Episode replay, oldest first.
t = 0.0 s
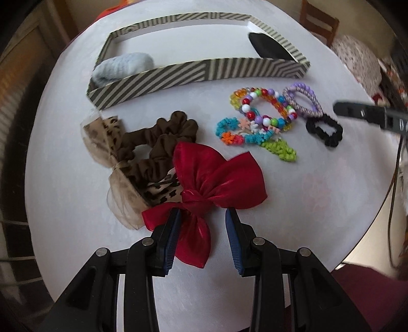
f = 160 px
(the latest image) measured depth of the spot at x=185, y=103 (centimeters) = 16.9
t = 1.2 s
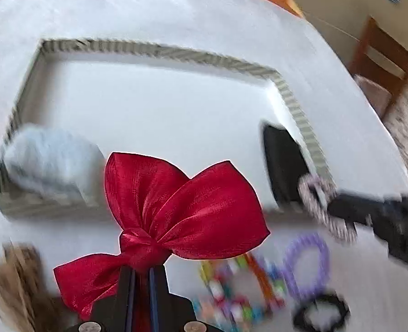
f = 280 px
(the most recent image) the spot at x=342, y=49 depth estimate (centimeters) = 104.9
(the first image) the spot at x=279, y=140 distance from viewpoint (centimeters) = 15.8
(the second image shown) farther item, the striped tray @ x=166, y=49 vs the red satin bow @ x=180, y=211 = striped tray
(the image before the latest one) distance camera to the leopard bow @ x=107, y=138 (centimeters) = 12.1
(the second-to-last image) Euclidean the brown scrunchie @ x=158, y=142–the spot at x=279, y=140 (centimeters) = 12.7
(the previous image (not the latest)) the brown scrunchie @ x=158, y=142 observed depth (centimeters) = 13.7
